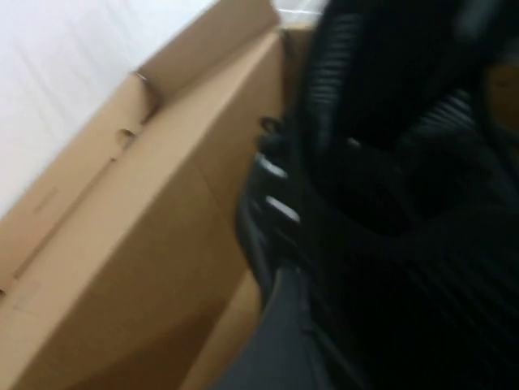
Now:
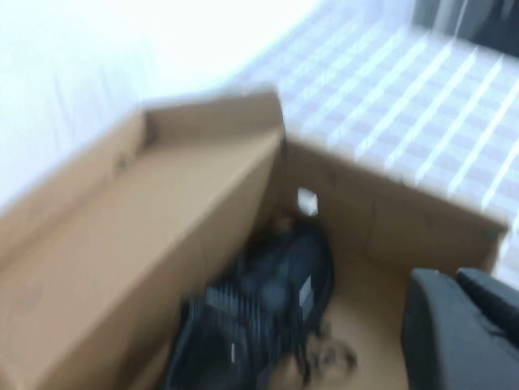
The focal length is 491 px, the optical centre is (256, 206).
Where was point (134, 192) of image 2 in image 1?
[137, 156]
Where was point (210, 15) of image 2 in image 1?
out of view
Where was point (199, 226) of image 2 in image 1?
[195, 156]
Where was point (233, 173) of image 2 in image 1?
[228, 89]
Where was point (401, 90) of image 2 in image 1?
out of view
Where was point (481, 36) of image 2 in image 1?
out of view
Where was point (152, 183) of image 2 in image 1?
[153, 140]
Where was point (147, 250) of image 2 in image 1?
[138, 198]
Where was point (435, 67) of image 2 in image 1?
out of view
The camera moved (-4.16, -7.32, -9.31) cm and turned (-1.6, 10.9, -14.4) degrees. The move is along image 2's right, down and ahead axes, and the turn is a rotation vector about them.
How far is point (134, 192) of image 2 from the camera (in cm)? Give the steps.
Match in image 1: (137, 156)
Lens distortion: small
With the camera's turn undone = (137, 156) rotated by (1.6, -10.9, 14.4) degrees = (52, 96)
Disparity in y = 96 − 192 = -96 px
Pixels from centre = 96 − 206 = -110 px
Depth = (focal length × move down − pixels from centre × move ahead) ÷ disparity = (491 × (-7.32) − (-110) × (-9.31)) ÷ (-96) = (-3594.12 − 1024.1) ÷ (-96) = -4618.22 ÷ (-96) = 48.1 cm
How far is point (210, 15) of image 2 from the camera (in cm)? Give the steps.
Match in image 1: out of view, so can't triangulate
Estimated depth ≈ 60.0 cm
